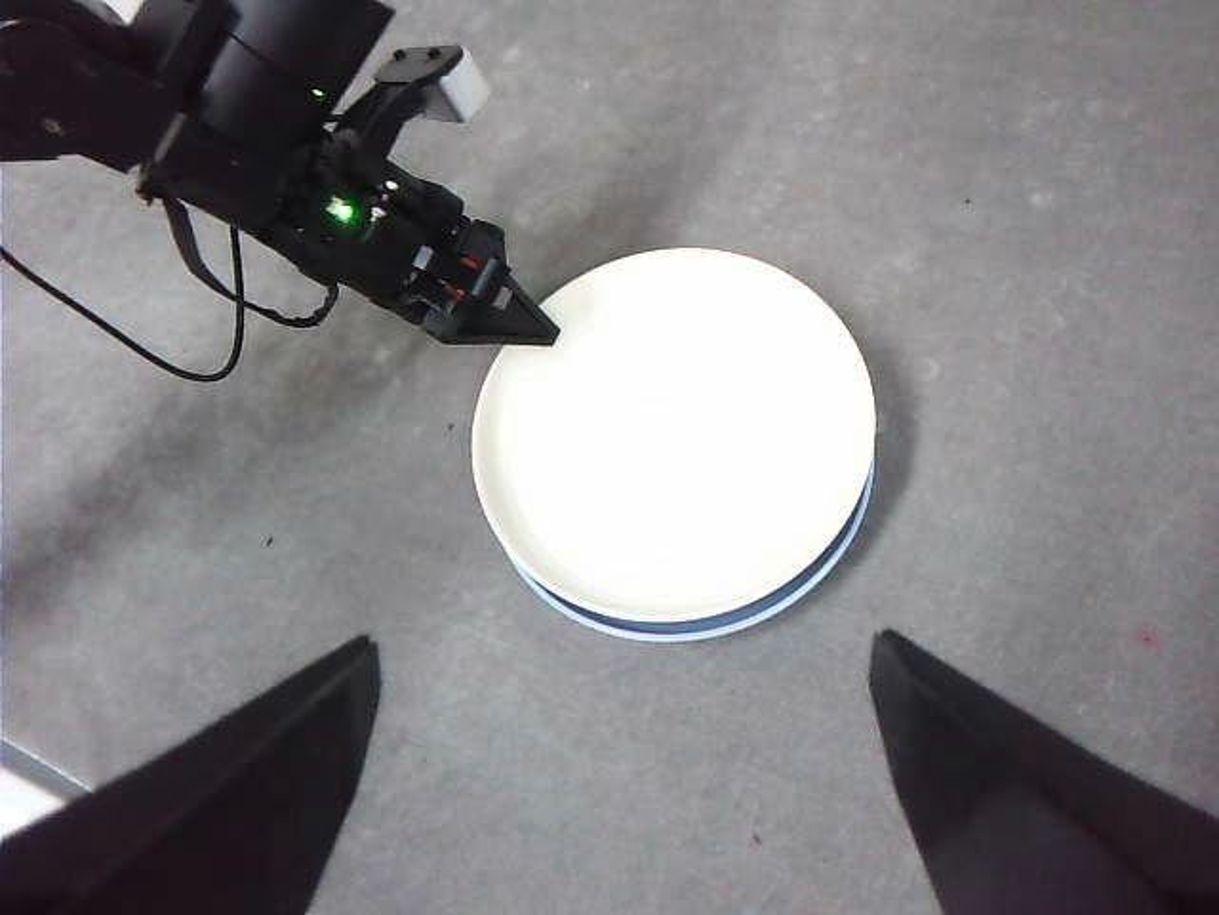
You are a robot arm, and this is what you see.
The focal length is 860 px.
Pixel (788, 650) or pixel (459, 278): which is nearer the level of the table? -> pixel (788, 650)
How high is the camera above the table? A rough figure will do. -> ~41 cm
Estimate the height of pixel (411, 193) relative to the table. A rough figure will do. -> ~15 cm
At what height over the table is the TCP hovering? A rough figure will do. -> ~29 cm
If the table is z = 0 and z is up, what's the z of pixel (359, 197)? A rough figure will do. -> ~16 cm
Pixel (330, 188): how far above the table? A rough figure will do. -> ~17 cm
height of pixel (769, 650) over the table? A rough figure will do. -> ~0 cm
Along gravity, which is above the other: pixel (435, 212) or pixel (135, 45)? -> pixel (135, 45)
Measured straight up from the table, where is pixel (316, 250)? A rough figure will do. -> ~15 cm
